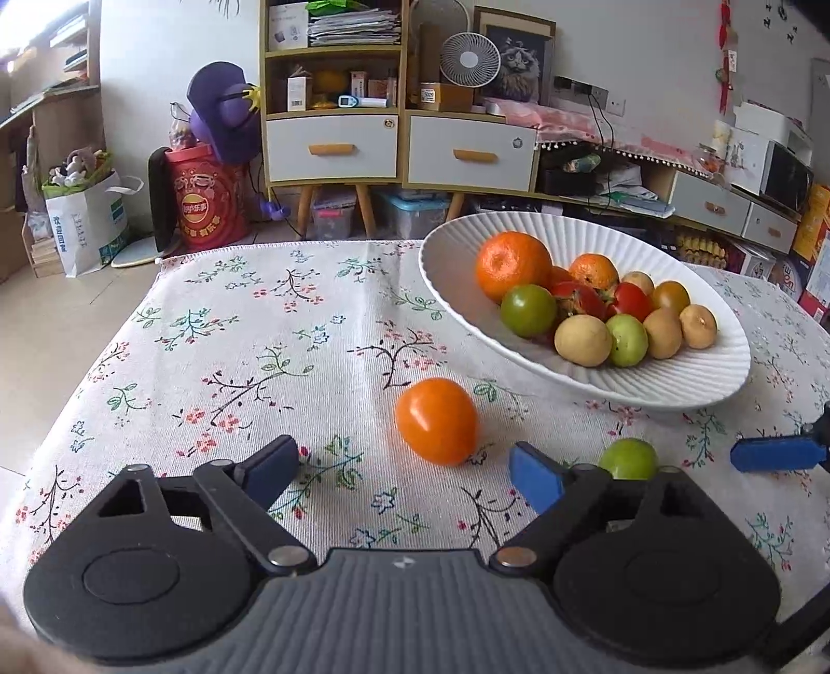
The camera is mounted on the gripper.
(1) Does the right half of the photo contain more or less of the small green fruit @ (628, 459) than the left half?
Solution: more
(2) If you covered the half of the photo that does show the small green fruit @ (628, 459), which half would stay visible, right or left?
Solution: left
